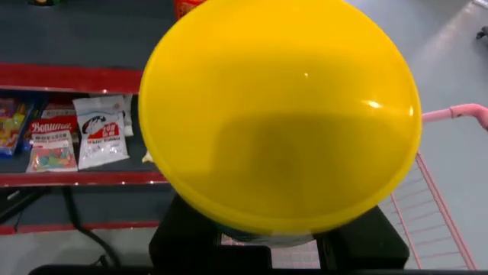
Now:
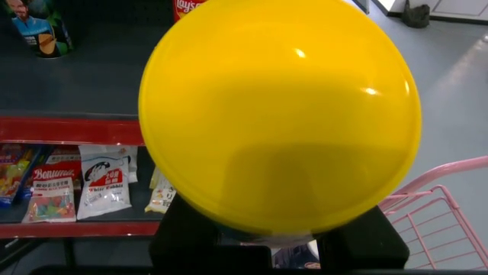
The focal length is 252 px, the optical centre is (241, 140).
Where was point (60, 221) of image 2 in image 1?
[63, 170]
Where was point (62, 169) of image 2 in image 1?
[59, 122]
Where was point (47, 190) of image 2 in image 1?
[47, 142]
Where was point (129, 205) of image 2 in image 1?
[127, 156]
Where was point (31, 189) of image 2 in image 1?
[30, 141]
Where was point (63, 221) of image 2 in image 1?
[66, 170]
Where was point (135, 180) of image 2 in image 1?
[131, 134]
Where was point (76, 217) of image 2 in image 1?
[78, 167]
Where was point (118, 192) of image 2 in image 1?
[116, 145]
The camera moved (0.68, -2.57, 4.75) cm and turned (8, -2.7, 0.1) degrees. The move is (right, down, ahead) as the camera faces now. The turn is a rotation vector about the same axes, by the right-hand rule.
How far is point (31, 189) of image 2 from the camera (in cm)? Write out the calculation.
Same point in image 1: (30, 141)
Lens distortion: small
With the camera's turn undone = (30, 141) rotated by (-8, 2.7, -0.1) degrees = (47, 176)
Parallax in x = 47 - 31 = 16 px
Pixels from centre = 47 - 241 = -194 px
Depth = (focal length · move right - pixels from centre · move ahead) / parallax = (252 · 0.68 - (-194) · 4.75) / 16 = (171.36 - (-921.5)) / 16 = 1092.86 / 16 = 68.3 cm
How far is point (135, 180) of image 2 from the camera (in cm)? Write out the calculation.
Same point in image 1: (131, 134)
Lens distortion: small
With the camera's turn undone = (131, 134) rotated by (-8, 2.7, -0.1) degrees = (144, 169)
Parallax in y = 169 - 180 = -11 px
Pixels from centre = 169 - 140 = 29 px
Depth = (focal length · move down - pixels from centre · move ahead) / parallax = (252 · (-2.57) - 29 · 4.75) / (-11) = (-647.64 - 137.75) / (-11) = -785.39 / (-11) = 71.4 cm
